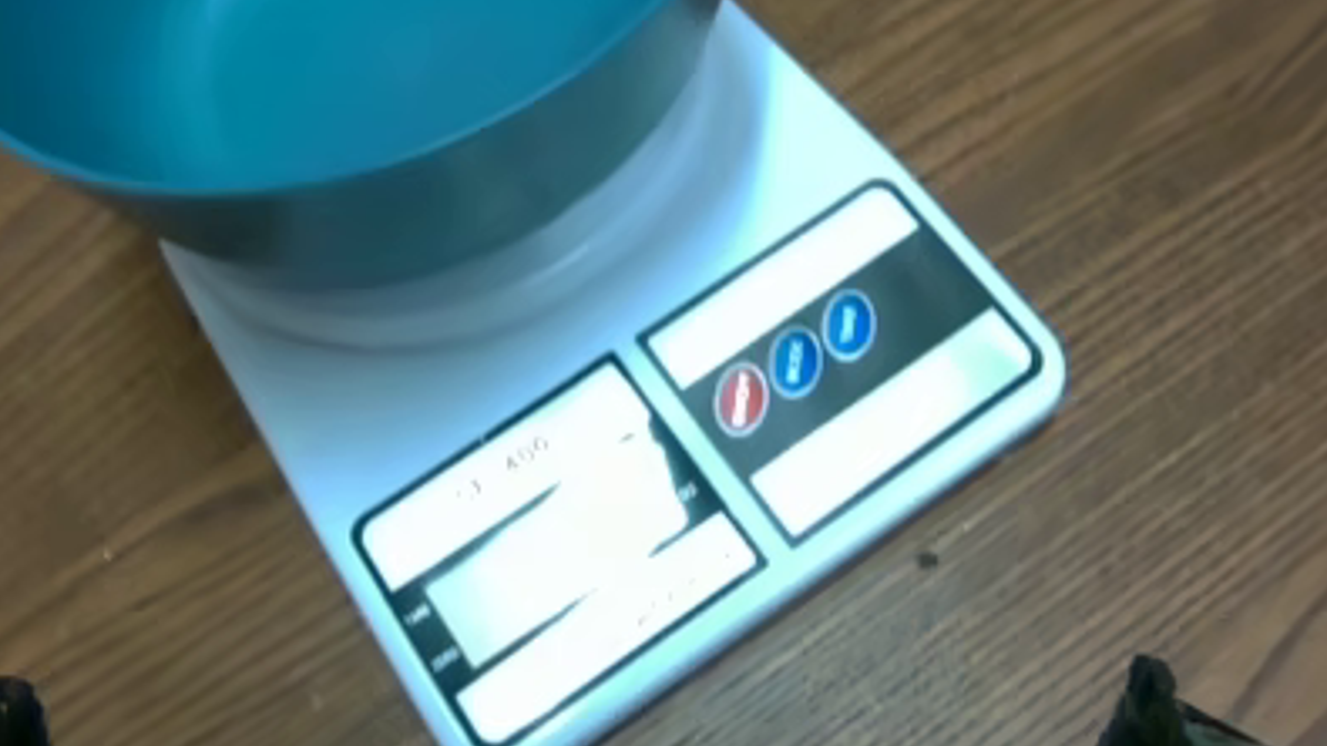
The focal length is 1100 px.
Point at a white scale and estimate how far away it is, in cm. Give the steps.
Pixel: (606, 428)
Opposite edges: (319, 533), (915, 182)
Size in the image = sqrt((915 - 319)^2 + (533 - 182)^2) = 692 px
True size ≈ 15.2 cm
Distance = focal length * true size / size in the image = 1100 * 15.2 / 692 = 24.2 cm
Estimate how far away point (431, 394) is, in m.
0.24
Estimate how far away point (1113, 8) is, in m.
0.28
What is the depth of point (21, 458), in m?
0.27
